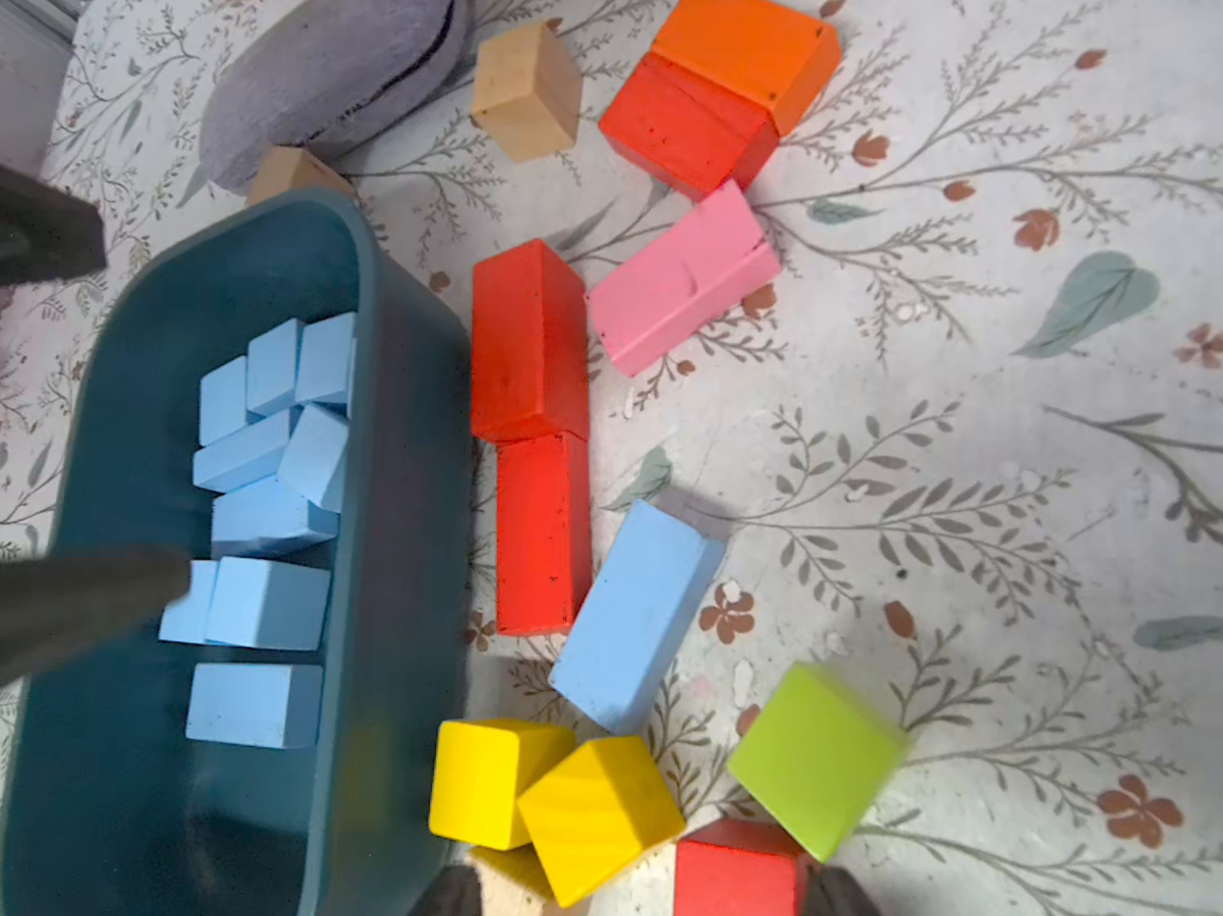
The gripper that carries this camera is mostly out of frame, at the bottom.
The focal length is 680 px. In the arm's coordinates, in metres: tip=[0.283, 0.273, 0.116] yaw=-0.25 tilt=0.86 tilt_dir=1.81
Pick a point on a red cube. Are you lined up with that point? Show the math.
Red cube: at (742, 861)
Where the gripper would land if it went straight down: (798, 839)
Error right in the image ≈ -0.014 m
Error up in the image ≈ -0.006 m
Image right, in the arm's axes = (cos(yaw), sin(yaw)) = (cos(-0.25), sin(-0.25)) = (0.969, -0.247)
Image up, in the arm's axes = (-sin(yaw), cos(yaw)) = (0.247, 0.969)
Move = error right · image right + error up · image up = -0.014 · (0.969, -0.247) + (-0.006) · (0.247, 0.969) = (-0.015, -0.002) m
New position = tip + move = (0.283, 0.273) + (-0.015, -0.002) = (0.268, 0.271) m
Distance to move = √((-0.015)² + (-0.002)²) = 0.015 m
Lined up (within 0.02 m)? 0.015 < 0.02, so yes
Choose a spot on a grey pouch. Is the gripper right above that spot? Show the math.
Grey pouch: at (362, 52)
Where the gripper would land if it went straight down: (798, 839)
Error right in the image ≈ -0.167 m
Error up in the image ≈ 0.275 m
Image right, in the arm's axes = (cos(yaw), sin(yaw)) = (cos(-0.25), sin(-0.25)) = (0.969, -0.247)
Image up, in the arm's axes = (-sin(yaw), cos(yaw)) = (0.247, 0.969)
Move = error right · image right + error up · image up = -0.167 · (0.969, -0.247) + 0.275 · (0.247, 0.969) = (-0.094, 0.308) m
New position = tip + move = (0.283, 0.273) + (-0.094, 0.308) = (0.189, 0.581) m
Distance to move = √((-0.094)² + 0.308²) = 0.322 m
Lined up (within 0.02 m)? 0.322 ≥ 0.02, so no
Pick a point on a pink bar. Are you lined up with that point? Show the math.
Pink bar: at (708, 264)
Where the gripper would land if it went straight down: (798, 839)
Error right in the image ≈ -0.023 m
Error up in the image ≈ 0.152 m
Image right, in the arm's axes = (cos(yaw), sin(yaw)) = (cos(-0.25), sin(-0.25)) = (0.969, -0.247)
Image up, in the arm's axes = (-sin(yaw), cos(yaw)) = (0.247, 0.969)
Move = error right · image right + error up · image up = -0.023 · (0.969, -0.247) + 0.152 · (0.247, 0.969) = (0.015, 0.153) m
New position = tip + move = (0.283, 0.273) + (0.015, 0.153) = (0.298, 0.426) m
Distance to move = √(0.015² + 0.153²) = 0.154 m
Lined up (within 0.02 m)? 0.154 ≥ 0.02, so no
